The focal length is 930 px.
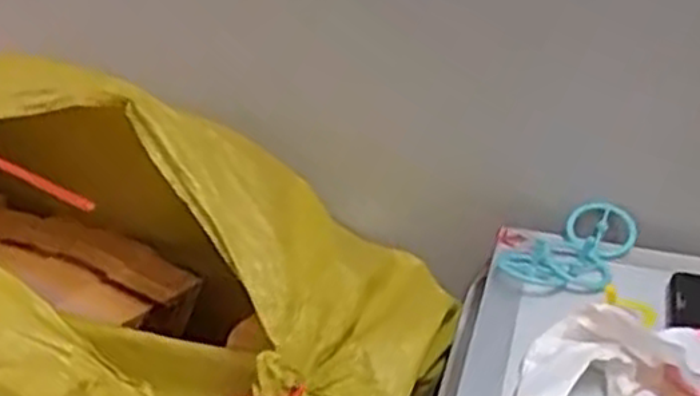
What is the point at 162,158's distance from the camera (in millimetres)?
595

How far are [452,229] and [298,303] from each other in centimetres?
25.8

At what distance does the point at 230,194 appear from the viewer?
607 millimetres

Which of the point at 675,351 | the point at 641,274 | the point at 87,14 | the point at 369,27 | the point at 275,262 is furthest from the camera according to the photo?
the point at 87,14

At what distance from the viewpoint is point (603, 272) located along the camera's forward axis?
65.5 centimetres

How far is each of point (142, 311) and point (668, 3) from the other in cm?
52.0

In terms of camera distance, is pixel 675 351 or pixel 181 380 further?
pixel 181 380

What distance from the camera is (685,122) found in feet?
1.695

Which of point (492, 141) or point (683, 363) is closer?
point (683, 363)

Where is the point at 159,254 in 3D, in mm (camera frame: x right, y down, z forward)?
(-169, 50, 839)

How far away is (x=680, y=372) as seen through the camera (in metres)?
0.538

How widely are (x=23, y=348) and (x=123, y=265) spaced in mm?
212

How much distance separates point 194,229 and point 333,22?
1.506 feet

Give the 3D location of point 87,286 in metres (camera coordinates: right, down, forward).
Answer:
(-0.211, 0.071, 0.760)

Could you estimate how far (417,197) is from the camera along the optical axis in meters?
0.804

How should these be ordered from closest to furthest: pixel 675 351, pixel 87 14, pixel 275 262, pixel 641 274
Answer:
pixel 675 351
pixel 275 262
pixel 641 274
pixel 87 14

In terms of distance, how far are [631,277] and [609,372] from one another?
0.136 metres

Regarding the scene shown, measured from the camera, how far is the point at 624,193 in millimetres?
651

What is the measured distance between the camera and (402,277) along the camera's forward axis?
0.686 m

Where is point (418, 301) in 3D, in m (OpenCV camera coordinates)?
(0.049, 0.073, 0.662)

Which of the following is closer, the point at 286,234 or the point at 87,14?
the point at 286,234

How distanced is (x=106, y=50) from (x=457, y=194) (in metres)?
0.306

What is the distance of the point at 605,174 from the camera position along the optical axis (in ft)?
2.064
